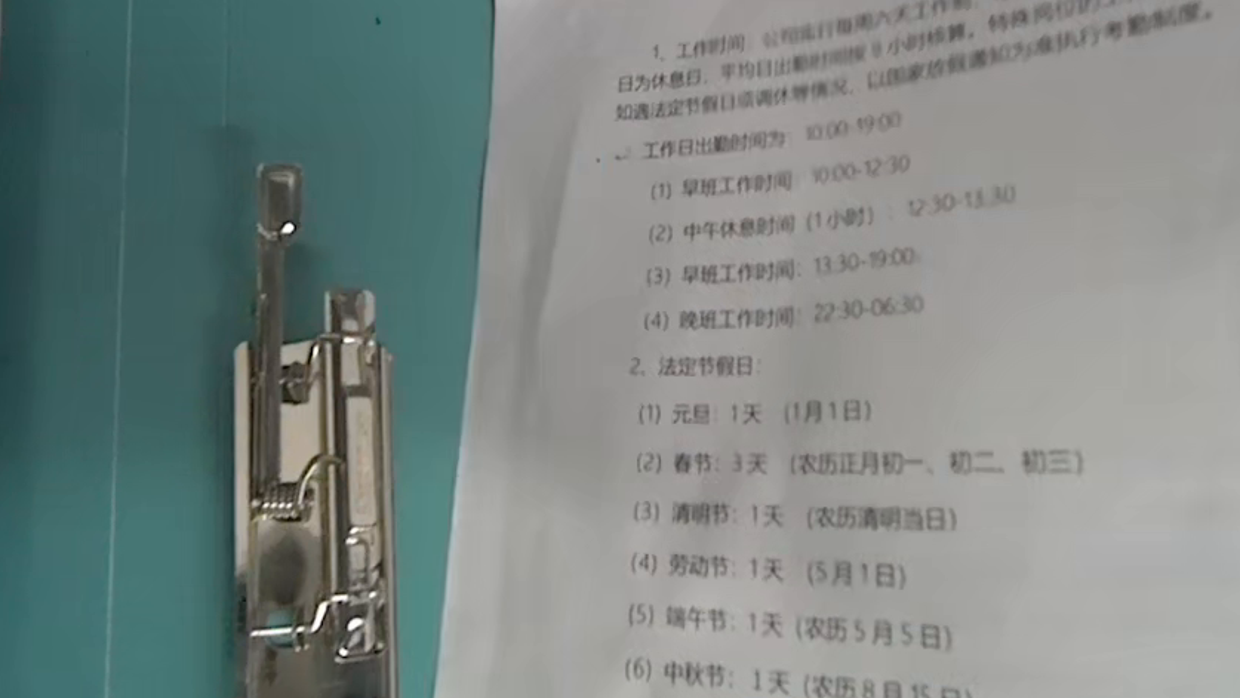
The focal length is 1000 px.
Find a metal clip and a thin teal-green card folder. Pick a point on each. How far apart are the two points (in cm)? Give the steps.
Metal clip: pixel (310, 389), depth ≈ 21.5 cm
Thin teal-green card folder: pixel (221, 31), depth ≈ 23.4 cm
Offset across the image ≈ 8.1 cm
Depth offset = 23.4 − 21.5 = 1.9 cm
Straight-line distance = √(offset across the image² + depth offset²) = √(8.1² + 1.9²) = 8.3 cm
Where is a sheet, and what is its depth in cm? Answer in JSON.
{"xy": [1002, 49], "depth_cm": 20.3}
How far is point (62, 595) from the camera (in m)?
0.197
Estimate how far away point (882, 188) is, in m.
0.209
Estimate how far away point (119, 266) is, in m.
0.215
